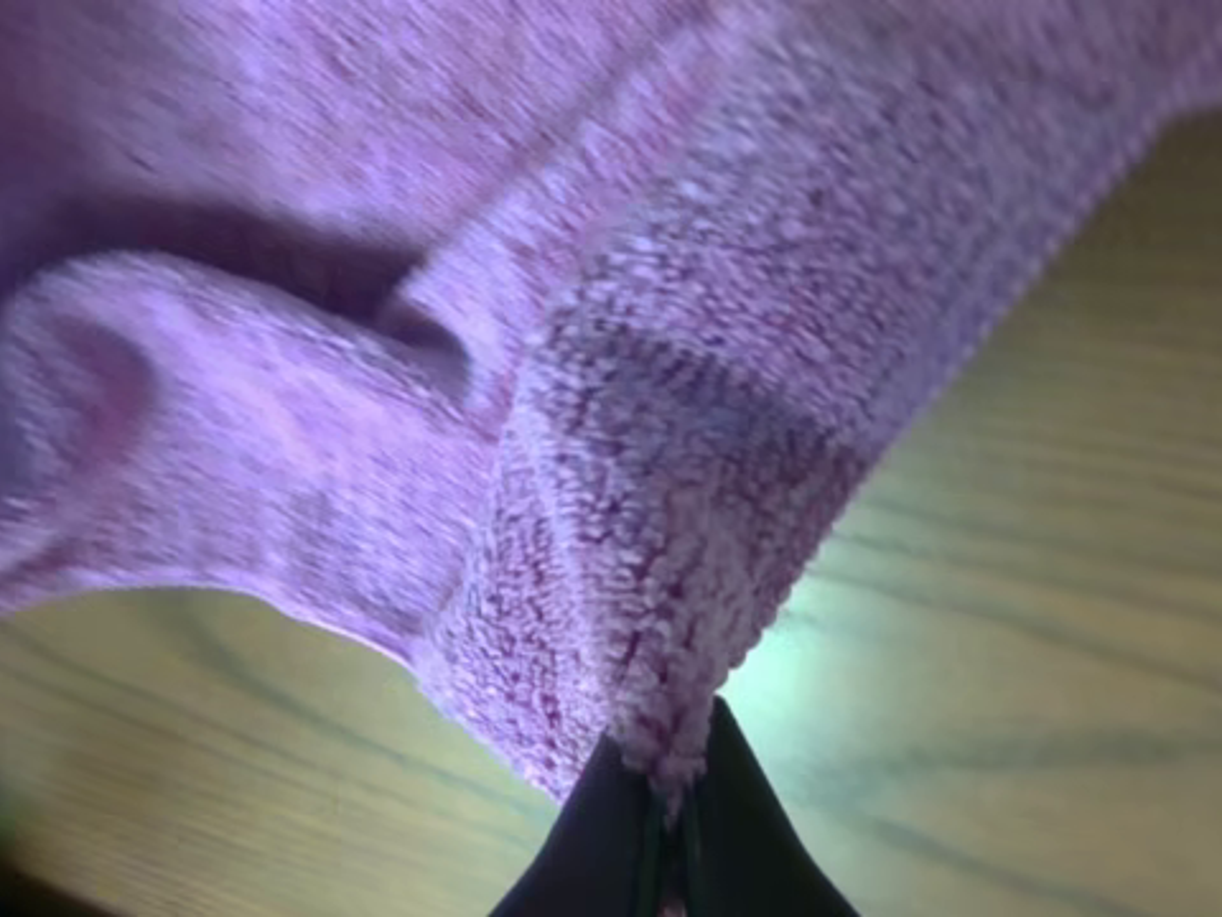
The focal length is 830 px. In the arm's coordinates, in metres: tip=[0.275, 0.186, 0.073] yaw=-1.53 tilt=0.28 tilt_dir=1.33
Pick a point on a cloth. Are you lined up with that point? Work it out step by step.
Cloth: at (421, 317)
Where the gripper would land: (771, 484)
Gap right in the picture ≈ -0.069 m
Gap up in the picture ≈ 0.035 m
Picture right, in the arm's axes = (cos(yaw), sin(yaw)) = (cos(-1.53), sin(-1.53)) = (0.041, -0.999)
Picture up, in the arm's axes = (-sin(yaw), cos(yaw)) = (0.999, 0.041)
Move = gap right × picture right + gap up × picture up = -0.069 × (0.041, -0.999) + 0.035 × (0.999, 0.041) = (0.032, 0.070) m
Goal = tip + move = (0.275, 0.186) + (0.032, 0.070) = (0.307, 0.256) m
Length of the move = √(0.032² + 0.070²) = 0.077 m
Lined up (within 0.02 m)? 0.077 ≥ 0.02, so no
